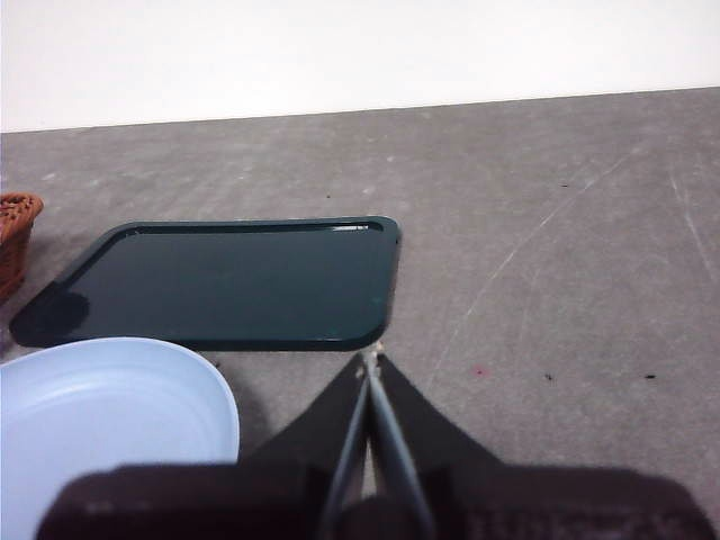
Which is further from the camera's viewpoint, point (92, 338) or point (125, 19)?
point (125, 19)

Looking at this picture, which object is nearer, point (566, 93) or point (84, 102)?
point (566, 93)

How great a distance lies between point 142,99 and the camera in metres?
0.778

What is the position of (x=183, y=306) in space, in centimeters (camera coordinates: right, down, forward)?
(-13.1, 2.7, 36.0)

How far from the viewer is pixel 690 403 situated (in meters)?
0.259

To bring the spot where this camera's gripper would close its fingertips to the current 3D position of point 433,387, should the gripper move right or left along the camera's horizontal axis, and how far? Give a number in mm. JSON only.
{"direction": "right", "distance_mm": 35}

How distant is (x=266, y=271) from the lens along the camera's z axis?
0.390 metres

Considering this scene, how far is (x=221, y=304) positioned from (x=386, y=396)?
277 mm

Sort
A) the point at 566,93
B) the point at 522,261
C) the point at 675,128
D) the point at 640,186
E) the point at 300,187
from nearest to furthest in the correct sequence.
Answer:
the point at 522,261 → the point at 640,186 → the point at 300,187 → the point at 675,128 → the point at 566,93

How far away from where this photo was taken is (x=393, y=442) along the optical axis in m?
0.092

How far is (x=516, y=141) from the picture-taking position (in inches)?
23.03

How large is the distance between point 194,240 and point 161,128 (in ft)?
1.289

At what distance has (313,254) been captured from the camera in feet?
1.332

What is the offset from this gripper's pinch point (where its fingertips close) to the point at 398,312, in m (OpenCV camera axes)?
(0.019, 0.000, 0.220)

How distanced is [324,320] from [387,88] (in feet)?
1.637

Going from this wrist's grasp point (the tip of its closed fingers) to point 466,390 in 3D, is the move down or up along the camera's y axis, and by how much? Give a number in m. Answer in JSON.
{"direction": "down", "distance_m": 0.038}

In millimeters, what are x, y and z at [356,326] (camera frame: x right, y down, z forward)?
(-8, 37, 324)

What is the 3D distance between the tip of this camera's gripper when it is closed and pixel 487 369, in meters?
0.184

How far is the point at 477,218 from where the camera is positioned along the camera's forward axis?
1.446ft

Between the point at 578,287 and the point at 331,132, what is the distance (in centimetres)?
42.6

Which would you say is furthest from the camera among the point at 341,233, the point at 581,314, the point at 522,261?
the point at 341,233

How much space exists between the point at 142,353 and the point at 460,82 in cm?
58.8

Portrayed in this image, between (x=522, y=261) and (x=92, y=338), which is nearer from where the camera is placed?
(x=92, y=338)

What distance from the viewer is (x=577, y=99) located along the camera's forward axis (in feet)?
2.279

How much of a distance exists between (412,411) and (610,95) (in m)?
0.729

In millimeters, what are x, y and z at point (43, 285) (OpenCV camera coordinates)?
(-262, 14, 411)

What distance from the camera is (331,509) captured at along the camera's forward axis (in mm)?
77
